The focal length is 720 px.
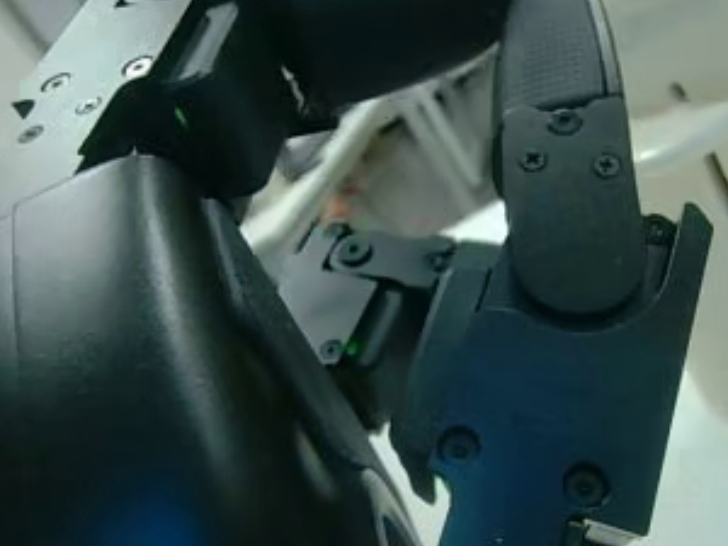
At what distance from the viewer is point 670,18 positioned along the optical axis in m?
0.15

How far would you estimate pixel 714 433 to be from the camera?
0.24 metres

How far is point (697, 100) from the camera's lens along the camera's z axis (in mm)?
154

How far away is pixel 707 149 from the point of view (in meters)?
0.15

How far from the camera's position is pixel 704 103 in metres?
0.15

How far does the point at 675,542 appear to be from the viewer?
0.684 ft
